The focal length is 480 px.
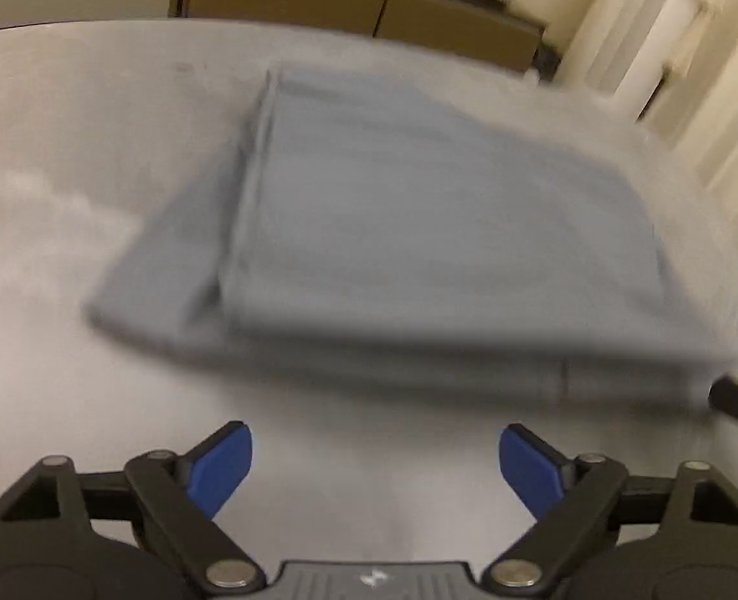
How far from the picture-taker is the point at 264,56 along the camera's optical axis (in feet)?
1.205

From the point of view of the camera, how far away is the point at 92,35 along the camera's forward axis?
0.340 metres

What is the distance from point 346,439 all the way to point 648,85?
1961 mm

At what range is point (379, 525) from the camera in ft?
0.531

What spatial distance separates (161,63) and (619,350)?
14.81 inches

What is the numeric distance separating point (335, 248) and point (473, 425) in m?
0.096

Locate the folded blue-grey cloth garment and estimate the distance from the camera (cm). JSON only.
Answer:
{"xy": [405, 244], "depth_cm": 20.4}

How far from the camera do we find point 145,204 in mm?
232

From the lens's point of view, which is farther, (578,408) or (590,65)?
(590,65)

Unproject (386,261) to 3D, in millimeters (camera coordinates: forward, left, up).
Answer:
(194, -7, 16)

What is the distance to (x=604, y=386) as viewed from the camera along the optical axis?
0.672ft

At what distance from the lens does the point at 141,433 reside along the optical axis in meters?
0.157

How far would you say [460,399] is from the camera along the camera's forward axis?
0.209 meters

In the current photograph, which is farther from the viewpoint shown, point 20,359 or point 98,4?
point 98,4

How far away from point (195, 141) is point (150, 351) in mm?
156

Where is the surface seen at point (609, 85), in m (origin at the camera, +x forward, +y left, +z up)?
(1.558, -0.932, 0.848)

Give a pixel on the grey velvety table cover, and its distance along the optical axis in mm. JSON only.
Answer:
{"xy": [18, 219], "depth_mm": 200}

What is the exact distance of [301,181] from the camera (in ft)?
0.711

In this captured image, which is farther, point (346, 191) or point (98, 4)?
point (98, 4)
